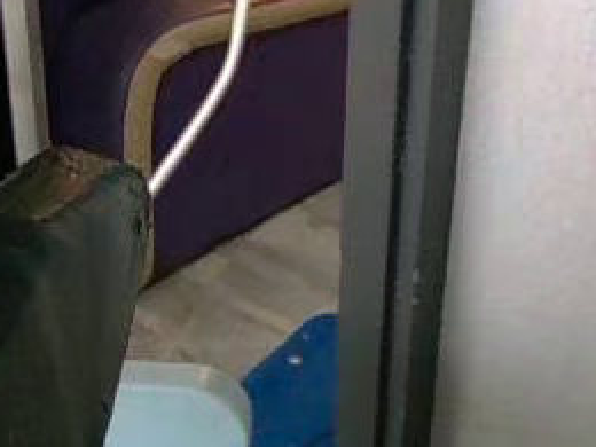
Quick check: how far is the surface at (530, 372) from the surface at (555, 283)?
9.2cm

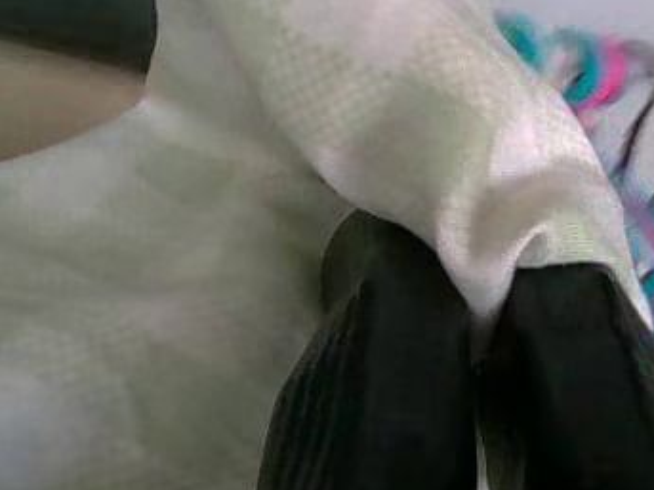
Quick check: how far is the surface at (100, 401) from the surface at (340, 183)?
3.5cm

